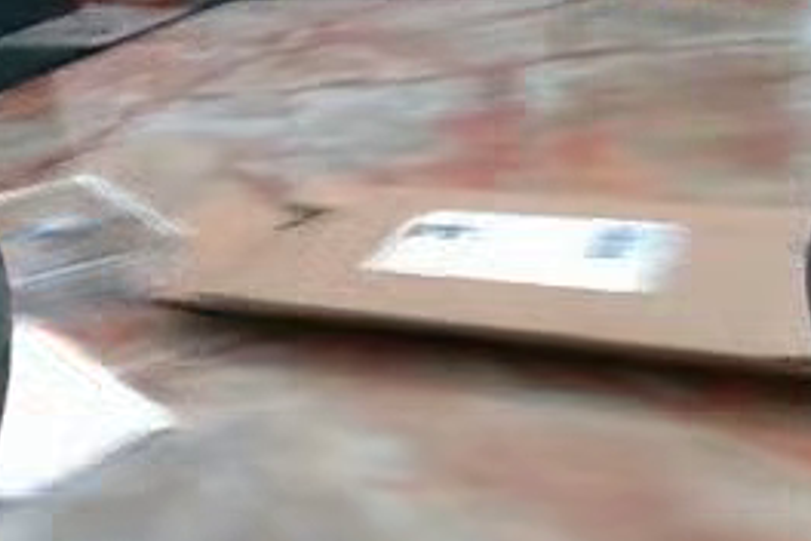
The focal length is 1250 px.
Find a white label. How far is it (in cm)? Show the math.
Pixel: (615, 256)
Opposite edges: (386, 242), (678, 258)
Size in the image = √((678 − 386)² + (258 − 242)²) = 292 px
True size ≈ 10.5 cm
Distance = focal length × true size / size in the image = 1250 × 10.5 / 292 = 44.9 cm
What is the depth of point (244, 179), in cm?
60.9
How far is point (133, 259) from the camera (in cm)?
51.3
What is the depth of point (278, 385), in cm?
40.1
